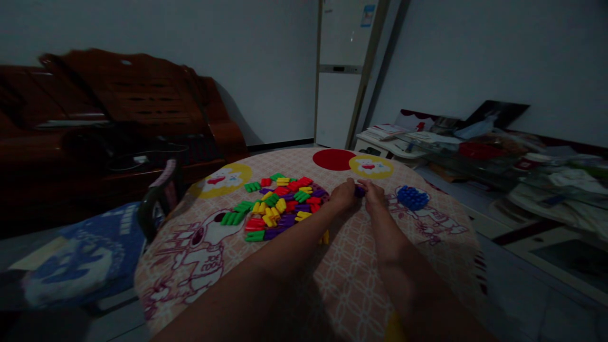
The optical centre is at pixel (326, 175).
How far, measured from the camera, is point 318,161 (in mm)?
671

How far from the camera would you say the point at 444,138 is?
1008 mm

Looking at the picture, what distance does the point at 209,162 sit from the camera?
0.906 meters

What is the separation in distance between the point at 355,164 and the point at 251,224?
0.486m

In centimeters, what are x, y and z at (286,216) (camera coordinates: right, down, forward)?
(-10.5, 14.2, 39.0)

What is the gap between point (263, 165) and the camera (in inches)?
23.93

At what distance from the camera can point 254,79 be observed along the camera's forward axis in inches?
61.99

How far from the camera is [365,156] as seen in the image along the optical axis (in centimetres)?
74.3

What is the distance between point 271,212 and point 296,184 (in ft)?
0.484

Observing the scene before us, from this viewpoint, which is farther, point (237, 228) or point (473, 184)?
point (473, 184)

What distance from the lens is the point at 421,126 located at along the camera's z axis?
3.927 ft

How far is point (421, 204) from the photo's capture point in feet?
1.411

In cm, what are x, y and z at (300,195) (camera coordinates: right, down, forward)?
(-7.9, 7.7, 44.6)

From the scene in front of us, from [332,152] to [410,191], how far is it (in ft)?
1.402

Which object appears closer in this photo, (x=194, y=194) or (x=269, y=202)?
(x=269, y=202)

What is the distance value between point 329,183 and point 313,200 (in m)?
0.132

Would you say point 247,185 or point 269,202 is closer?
point 269,202

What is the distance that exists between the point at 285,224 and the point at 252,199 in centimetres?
15.7

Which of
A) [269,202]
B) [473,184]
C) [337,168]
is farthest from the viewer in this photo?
[473,184]

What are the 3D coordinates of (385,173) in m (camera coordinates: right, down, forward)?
(0.245, -0.010, 0.620)

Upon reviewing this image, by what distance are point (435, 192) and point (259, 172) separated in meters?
0.639

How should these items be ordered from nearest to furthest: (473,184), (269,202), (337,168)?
(269,202) → (337,168) → (473,184)

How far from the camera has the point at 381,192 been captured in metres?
0.411
